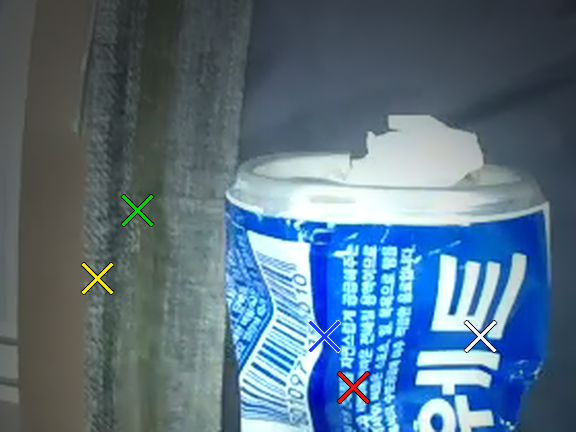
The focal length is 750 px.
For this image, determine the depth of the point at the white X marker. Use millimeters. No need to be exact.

104

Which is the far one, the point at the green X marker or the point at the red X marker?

point at the green X marker

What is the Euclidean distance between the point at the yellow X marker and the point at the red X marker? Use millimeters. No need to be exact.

142

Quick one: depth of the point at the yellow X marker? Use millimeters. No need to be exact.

228

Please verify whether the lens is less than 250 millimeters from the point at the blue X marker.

yes

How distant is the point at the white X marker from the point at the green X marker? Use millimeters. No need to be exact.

161

